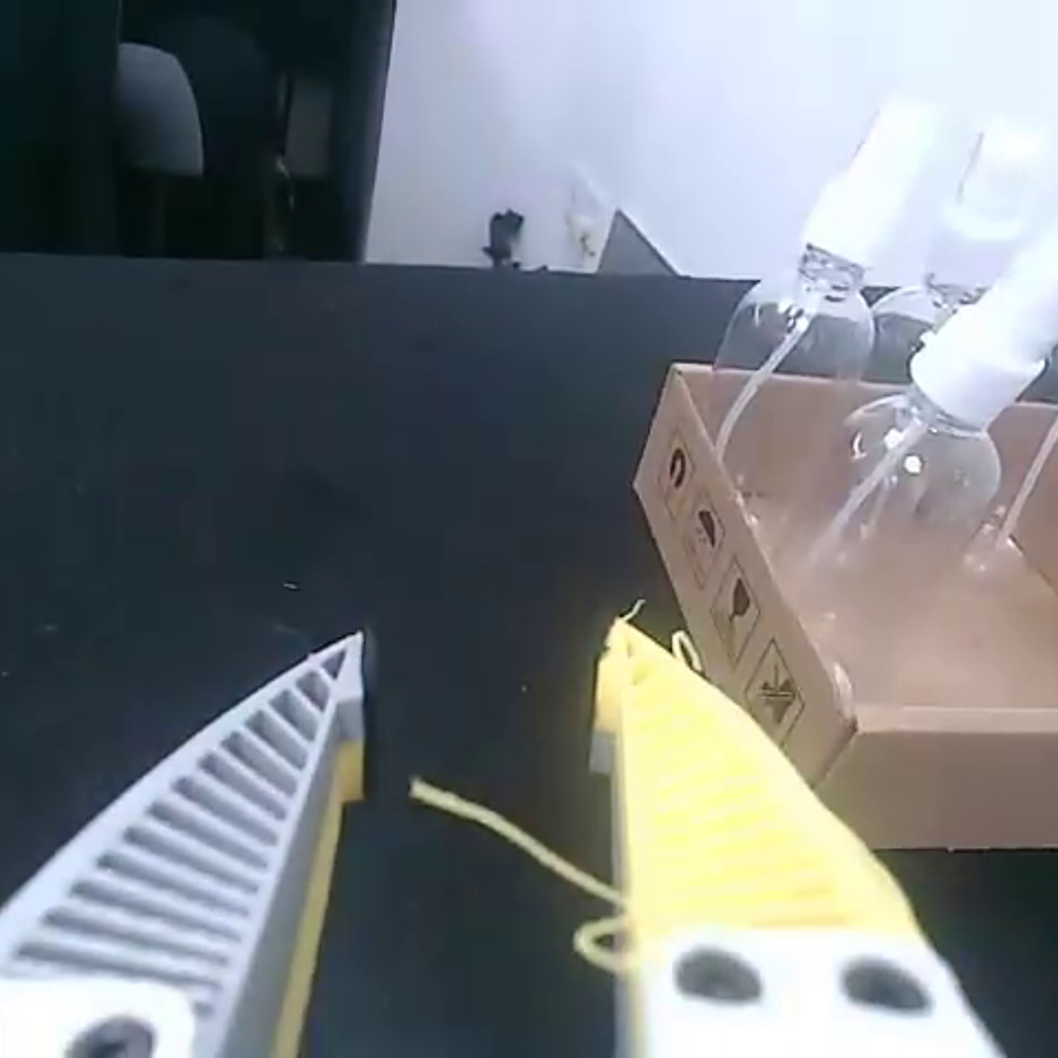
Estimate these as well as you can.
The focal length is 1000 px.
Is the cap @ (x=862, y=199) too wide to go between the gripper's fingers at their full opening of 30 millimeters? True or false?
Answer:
False.
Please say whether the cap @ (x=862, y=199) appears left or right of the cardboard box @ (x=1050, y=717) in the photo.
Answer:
Left.
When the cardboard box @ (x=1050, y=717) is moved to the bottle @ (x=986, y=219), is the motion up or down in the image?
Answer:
Up.
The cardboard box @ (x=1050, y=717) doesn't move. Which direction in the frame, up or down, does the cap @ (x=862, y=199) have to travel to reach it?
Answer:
Down.
